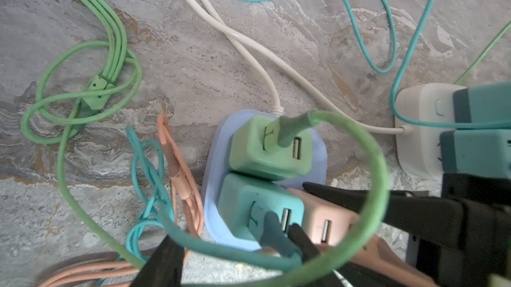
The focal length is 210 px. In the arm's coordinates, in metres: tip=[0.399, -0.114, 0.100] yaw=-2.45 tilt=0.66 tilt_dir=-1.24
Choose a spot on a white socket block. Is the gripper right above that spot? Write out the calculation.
White socket block: pixel (425, 102)
Going straight down, the gripper lands at: (216, 213)
Offset right in the picture ≈ 0.224 m
Offset up in the picture ≈ 0.079 m
Picture right, in the arm's axes = (cos(yaw), sin(yaw)) = (cos(-2.45), sin(-2.45)) = (-0.770, -0.638)
Picture up, in the arm's axes = (-sin(yaw), cos(yaw)) = (0.638, -0.770)
Move = offset right × picture right + offset up × picture up = 0.224 × (-0.770, -0.638) + 0.079 × (0.638, -0.770) = (-0.122, -0.204) m
Goal = tip + move = (0.399, -0.114) + (-0.122, -0.204) = (0.277, -0.318) m
Length of the move = √((-0.122)² + (-0.204)²) = 0.238 m
Lined up (within 0.02 m)? 0.238 ≥ 0.02, so no
